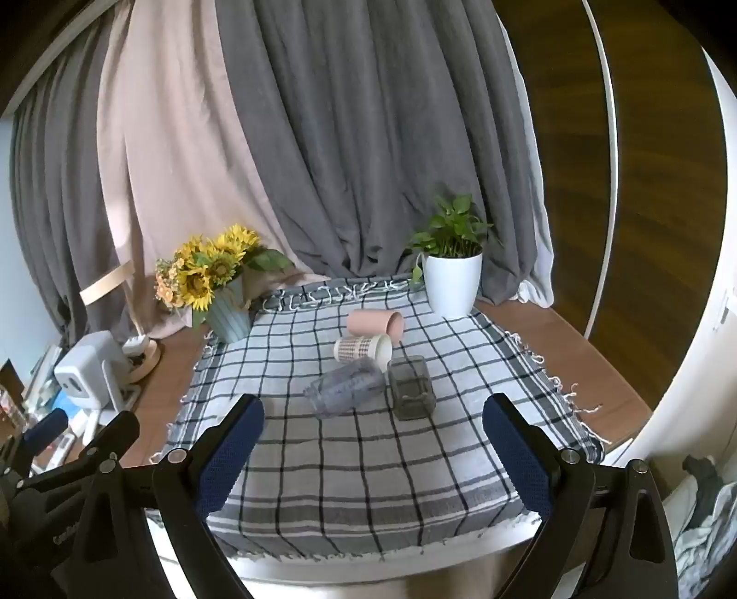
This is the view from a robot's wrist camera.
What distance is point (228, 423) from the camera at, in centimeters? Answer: 8.6cm
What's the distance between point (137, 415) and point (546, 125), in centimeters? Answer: 115.9cm
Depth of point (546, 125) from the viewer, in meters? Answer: 0.458m
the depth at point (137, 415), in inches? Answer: 17.7in
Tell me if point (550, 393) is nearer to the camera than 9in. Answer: nope
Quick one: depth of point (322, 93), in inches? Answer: 19.5in
